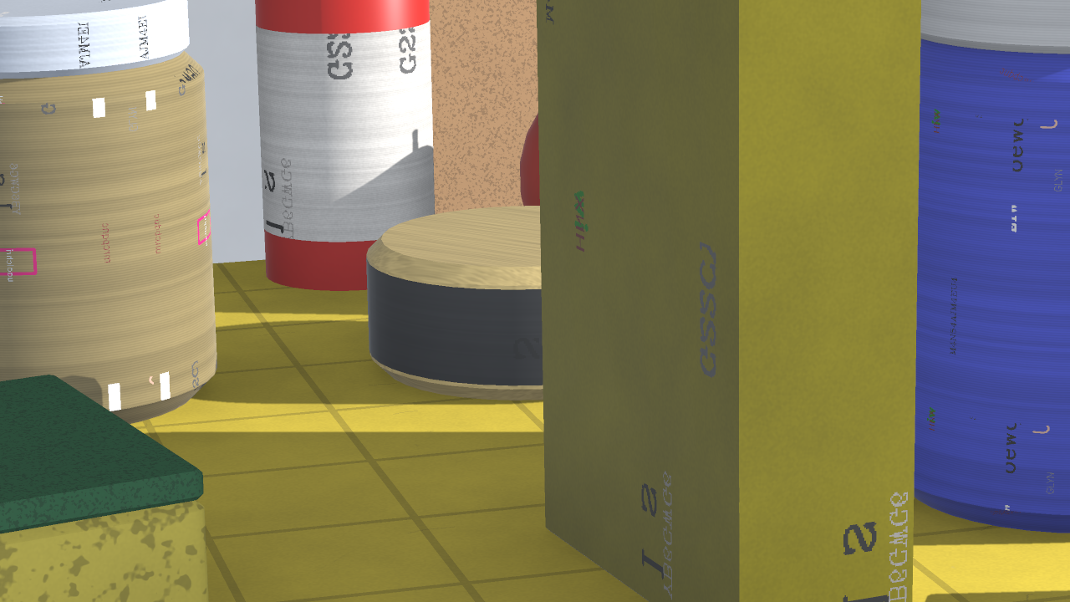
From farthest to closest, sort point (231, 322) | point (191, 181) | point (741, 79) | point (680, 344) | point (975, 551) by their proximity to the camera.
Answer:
point (231, 322)
point (191, 181)
point (975, 551)
point (680, 344)
point (741, 79)

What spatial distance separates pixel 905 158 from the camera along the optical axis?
1.718ft

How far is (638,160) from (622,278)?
2.7cm

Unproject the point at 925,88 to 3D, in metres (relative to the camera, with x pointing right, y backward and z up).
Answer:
(0.083, -0.600, 0.045)

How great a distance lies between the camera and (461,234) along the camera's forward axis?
751 mm

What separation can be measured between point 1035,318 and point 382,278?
0.20 m

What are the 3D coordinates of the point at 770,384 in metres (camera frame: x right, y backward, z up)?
(0.044, -0.522, -0.015)

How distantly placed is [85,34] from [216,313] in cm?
15.8

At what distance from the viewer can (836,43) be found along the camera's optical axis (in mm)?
513

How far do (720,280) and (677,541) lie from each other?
60mm

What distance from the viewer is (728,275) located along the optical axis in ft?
1.70

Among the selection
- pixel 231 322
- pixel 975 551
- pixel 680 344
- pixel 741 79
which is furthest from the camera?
pixel 231 322

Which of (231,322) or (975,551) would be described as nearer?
(975,551)

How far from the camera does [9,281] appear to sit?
2.236ft

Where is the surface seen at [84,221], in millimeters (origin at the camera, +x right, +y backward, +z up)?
(-109, -682, 19)

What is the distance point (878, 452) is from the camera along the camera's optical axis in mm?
535

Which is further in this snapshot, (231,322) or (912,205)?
(231,322)

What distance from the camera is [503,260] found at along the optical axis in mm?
720

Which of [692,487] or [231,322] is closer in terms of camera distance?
[692,487]

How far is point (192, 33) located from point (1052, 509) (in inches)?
87.62

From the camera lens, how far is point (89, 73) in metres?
0.68

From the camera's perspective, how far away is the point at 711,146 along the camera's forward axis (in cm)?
52.0
